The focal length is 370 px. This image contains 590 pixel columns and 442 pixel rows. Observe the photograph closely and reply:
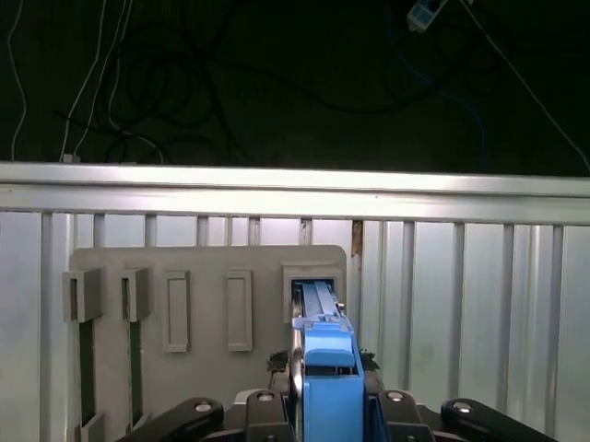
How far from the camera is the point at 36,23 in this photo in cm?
110.2

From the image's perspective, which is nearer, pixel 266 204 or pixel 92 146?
pixel 266 204

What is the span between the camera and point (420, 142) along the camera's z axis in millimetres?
1112

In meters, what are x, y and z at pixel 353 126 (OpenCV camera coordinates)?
(0.178, -0.299, 1.103)

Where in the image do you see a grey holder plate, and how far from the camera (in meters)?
(204, 277), 0.271 meters

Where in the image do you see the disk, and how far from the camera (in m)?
[327,364], 0.122 m

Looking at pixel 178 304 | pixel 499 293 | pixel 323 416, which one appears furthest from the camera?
pixel 499 293

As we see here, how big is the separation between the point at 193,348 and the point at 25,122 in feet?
3.906

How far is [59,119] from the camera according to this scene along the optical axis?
110.0cm

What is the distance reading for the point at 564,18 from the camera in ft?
3.631

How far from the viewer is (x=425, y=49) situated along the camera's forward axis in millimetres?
1099

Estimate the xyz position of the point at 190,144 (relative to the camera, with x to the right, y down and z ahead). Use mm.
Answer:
(-314, -245, 1095)

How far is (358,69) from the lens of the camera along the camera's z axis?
1097mm

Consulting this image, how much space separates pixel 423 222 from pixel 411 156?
0.893 m

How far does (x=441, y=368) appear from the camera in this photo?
11.25 inches

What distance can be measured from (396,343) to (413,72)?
102.9 centimetres

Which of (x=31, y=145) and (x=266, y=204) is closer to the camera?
(x=266, y=204)

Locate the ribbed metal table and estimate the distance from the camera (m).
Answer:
(461, 277), 0.285 m

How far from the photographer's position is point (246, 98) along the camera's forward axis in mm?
1093

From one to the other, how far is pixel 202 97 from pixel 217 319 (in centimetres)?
96.5
